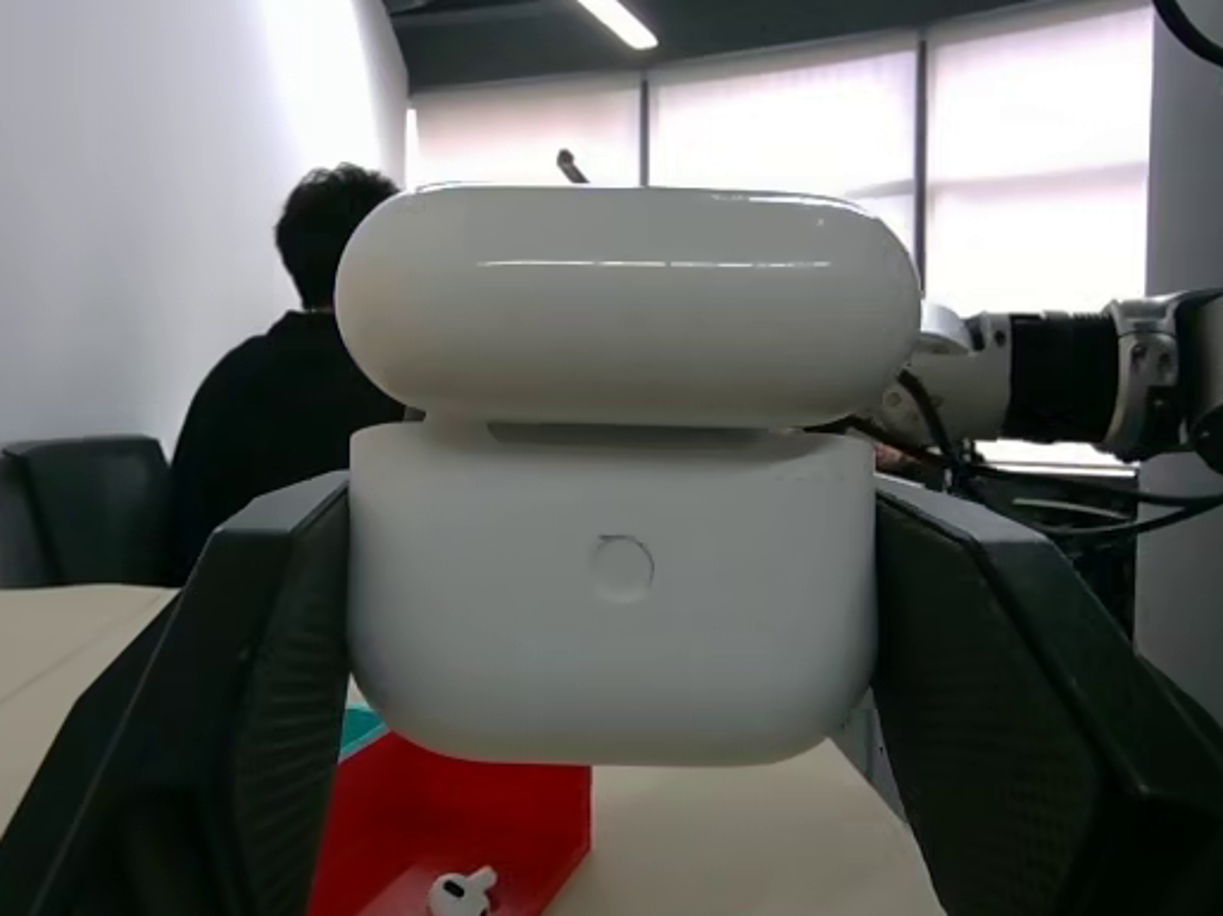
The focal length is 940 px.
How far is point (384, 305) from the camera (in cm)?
8.2
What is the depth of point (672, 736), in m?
0.083
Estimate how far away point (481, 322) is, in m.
0.079
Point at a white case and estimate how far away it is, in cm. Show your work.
Pixel: (579, 595)
Opposite edges: (352, 586), (872, 603)
Size in pixels = √((872 − 352)² + (603 − 586)²) = 520 px
True size ≈ 4.9 cm
Depth = focal length × true size ÷ size in pixels = 940 × 4.9 ÷ 520 = 8.9 cm
